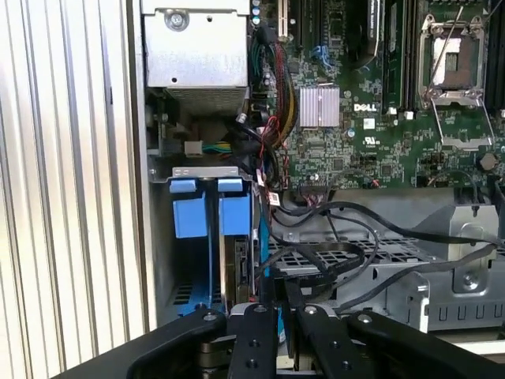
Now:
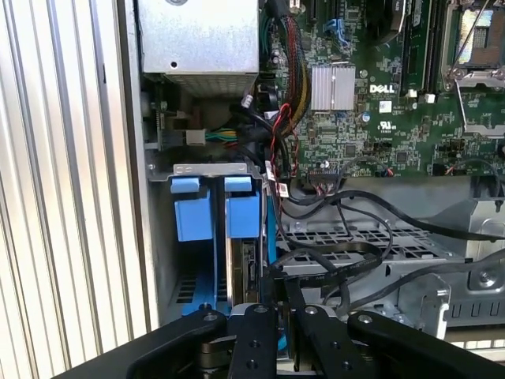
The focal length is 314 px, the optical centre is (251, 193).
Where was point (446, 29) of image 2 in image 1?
[420, 55]
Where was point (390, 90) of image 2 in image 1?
[373, 108]
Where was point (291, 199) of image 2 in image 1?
[283, 209]
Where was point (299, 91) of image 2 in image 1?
[287, 107]
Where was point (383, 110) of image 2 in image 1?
[367, 127]
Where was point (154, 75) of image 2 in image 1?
[157, 90]
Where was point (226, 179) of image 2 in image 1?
[220, 181]
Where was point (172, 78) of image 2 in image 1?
[172, 93]
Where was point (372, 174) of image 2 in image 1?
[359, 186]
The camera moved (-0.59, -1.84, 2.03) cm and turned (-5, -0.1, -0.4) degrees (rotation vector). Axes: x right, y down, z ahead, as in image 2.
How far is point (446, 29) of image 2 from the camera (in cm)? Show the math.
In image 1: (420, 55)
Lens distortion: small
Without the rotation = (420, 55) rotated by (5, 0.1, 0.4) degrees = (429, 22)
Parallax in x = 429 − 446 = -17 px
Pixels from centre = 429 − 251 = 178 px
Depth = (focal length × move right − pixels from centre × move ahead) ÷ parallax = (314 × (-0.59) − 178 × 2.03) ÷ (-17) = (-185.26 − 361.34) ÷ (-17) = -546.6 ÷ (-17) = 32.2 cm
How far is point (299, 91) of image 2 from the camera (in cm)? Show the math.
In image 1: (287, 107)
Lens distortion: small
Without the rotation = (287, 107) rotated by (5, 0.1, 0.4) degrees = (289, 77)
Parallax in y = 77 − 91 = -14 px
Pixels from centre = 77 − 193 = -116 px
Depth = (focal length × move down − pixels from centre × move ahead) ÷ parallax = (314 × (-1.84) − (-116) × 2.03) ÷ (-14) = (-577.76 − (-235.48)) ÷ (-14) = -342.28 ÷ (-14) = 24.4 cm
